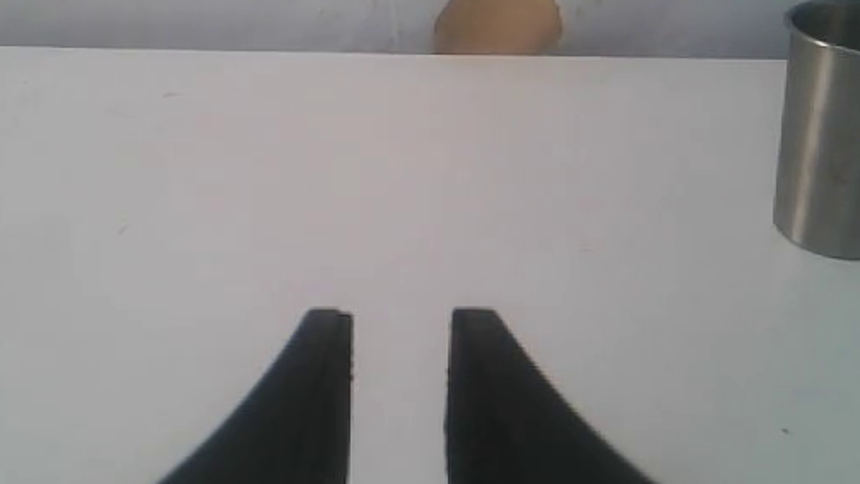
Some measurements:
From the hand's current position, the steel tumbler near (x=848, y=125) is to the right.
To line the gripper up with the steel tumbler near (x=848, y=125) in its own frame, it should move 224 mm right and 71 mm down.
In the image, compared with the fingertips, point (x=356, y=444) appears lower.
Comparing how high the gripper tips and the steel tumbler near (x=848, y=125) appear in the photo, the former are lower.
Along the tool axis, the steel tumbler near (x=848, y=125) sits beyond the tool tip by 288 mm.
